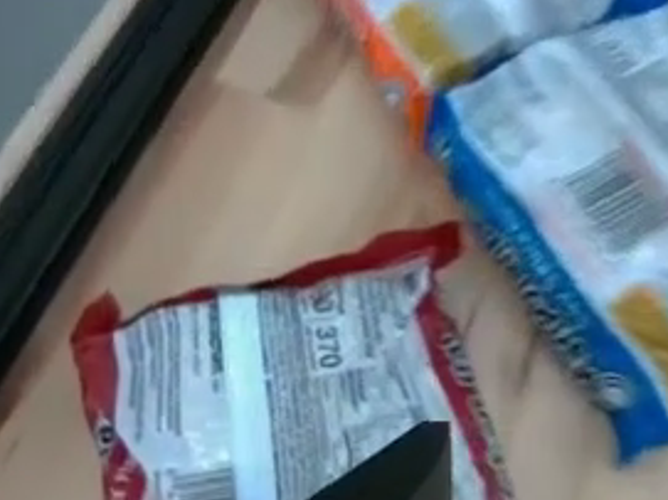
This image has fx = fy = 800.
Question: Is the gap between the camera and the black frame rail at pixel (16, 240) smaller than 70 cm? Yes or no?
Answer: yes

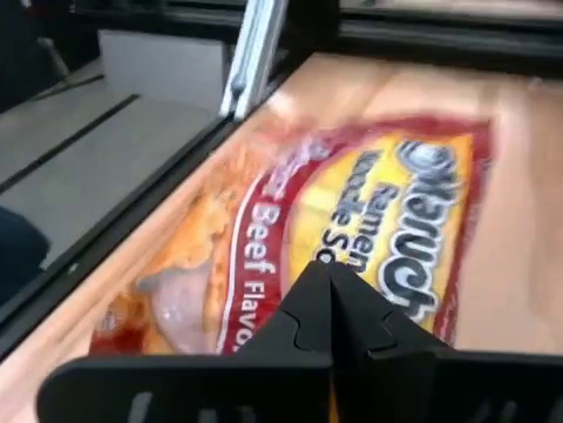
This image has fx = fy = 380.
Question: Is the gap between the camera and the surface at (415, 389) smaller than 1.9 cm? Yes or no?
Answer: no

